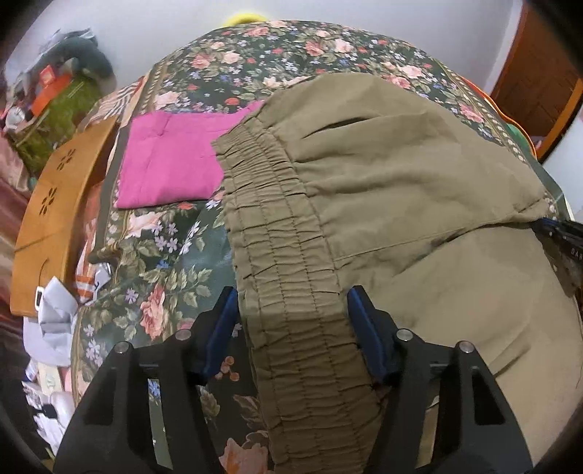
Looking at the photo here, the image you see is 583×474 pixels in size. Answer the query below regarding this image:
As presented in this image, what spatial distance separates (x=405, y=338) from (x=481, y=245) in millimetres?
100

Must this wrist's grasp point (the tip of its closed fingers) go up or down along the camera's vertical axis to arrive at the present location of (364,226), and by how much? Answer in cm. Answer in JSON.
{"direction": "up", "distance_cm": 4.0}

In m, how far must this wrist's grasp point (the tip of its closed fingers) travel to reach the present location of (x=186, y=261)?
0.075

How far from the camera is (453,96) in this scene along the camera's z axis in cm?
29.9

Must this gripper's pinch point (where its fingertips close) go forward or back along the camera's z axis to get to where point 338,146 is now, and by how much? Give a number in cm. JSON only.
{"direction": "forward", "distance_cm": 2.2}

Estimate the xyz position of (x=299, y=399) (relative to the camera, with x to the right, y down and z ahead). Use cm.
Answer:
(0.3, 7.7, 8.5)

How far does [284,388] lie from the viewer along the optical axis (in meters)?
0.088

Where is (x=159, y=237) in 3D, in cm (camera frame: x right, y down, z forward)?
(-14.9, 0.2, 21.9)

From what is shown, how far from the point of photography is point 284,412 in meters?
0.081

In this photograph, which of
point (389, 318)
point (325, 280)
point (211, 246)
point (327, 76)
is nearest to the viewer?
point (389, 318)

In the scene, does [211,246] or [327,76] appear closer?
[211,246]

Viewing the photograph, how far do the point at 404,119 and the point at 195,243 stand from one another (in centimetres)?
19.7

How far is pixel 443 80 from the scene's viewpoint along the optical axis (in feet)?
1.030

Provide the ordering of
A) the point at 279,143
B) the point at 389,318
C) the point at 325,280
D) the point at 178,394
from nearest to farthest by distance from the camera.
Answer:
the point at 178,394, the point at 389,318, the point at 325,280, the point at 279,143

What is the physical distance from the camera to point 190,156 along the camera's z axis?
26.7cm

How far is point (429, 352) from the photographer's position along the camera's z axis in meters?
0.064

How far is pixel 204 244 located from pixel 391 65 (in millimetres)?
506

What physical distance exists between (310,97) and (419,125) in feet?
0.344

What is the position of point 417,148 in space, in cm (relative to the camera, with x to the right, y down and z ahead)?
(10.6, -7.4, 15.9)

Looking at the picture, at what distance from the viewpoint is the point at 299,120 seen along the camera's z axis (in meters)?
0.171

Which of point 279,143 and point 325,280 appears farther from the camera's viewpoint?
point 279,143

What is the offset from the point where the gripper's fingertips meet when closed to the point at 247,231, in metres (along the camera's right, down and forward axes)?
(-0.027, -0.037, 0.002)

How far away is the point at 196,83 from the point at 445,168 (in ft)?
1.464

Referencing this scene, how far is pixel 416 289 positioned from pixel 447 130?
190 millimetres

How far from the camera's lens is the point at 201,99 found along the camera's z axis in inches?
12.99

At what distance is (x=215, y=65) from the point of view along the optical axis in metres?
0.363

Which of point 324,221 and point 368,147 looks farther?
point 368,147
